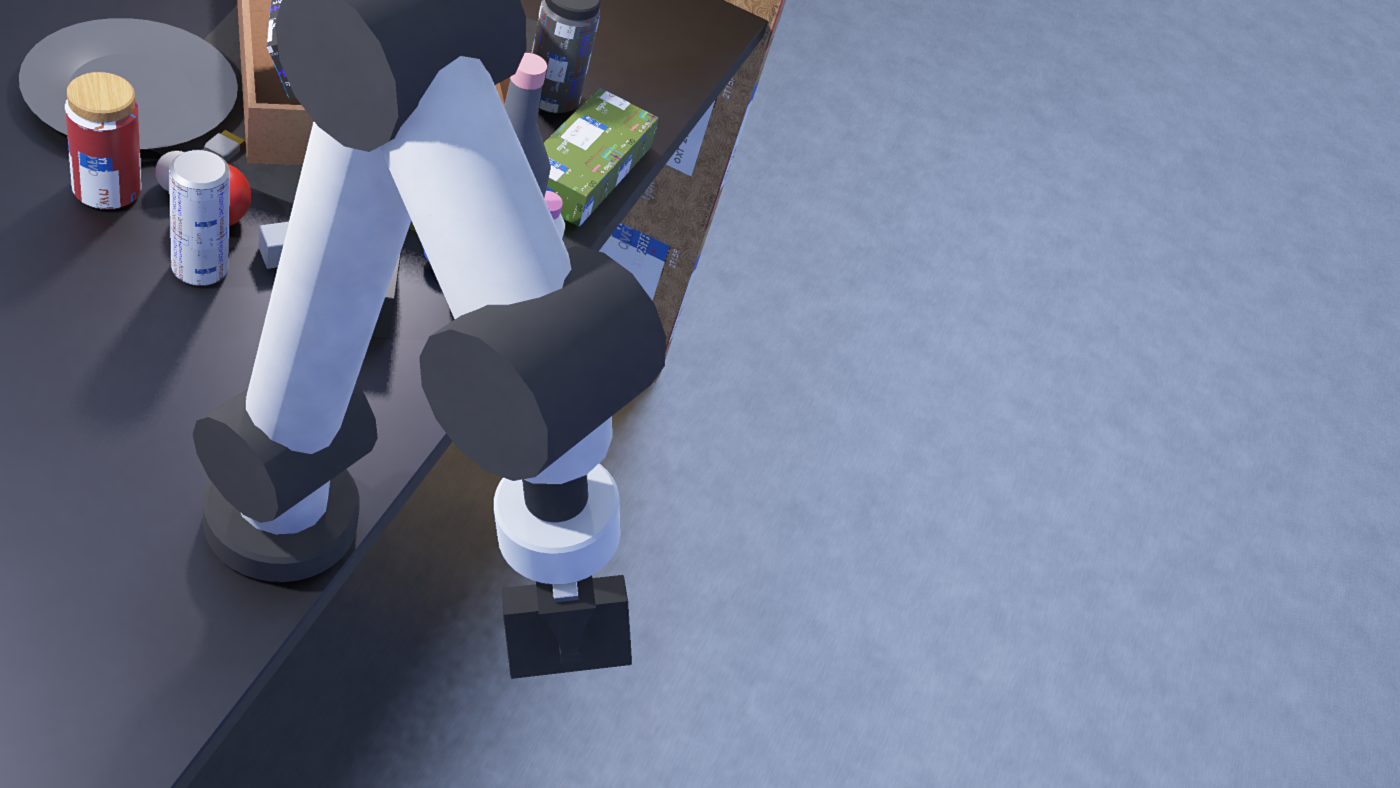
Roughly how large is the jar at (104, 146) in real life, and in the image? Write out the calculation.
True span ~ 13.5 cm
Opposite edges: (98, 72), (110, 208)
Span in pixels = sqrt((110 - 98)**2 + (208 - 72)**2) = 137 px
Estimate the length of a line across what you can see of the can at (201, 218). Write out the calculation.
True span ~ 5.2 cm
Opposite edges: (170, 218), (228, 218)
Span in pixels = 228 - 170 = 58 px
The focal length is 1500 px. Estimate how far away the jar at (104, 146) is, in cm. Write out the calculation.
Distance = focal length * true span / span in pixels = 1500 * 13.5 / 137 = 147.8 cm
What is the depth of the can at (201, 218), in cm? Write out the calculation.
Distance = focal length * true span / span in pixels = 1500 * 5.2 / 58 = 134.5 cm
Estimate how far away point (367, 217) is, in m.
0.958
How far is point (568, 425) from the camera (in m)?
0.839
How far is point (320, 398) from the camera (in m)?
1.123
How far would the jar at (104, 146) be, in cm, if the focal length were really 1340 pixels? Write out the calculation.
Distance = focal length * true span / span in pixels = 1340 * 13.5 / 137 = 132.0 cm
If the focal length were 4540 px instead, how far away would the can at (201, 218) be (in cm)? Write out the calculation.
Distance = focal length * true span / span in pixels = 4540 * 5.2 / 58 = 407.0 cm
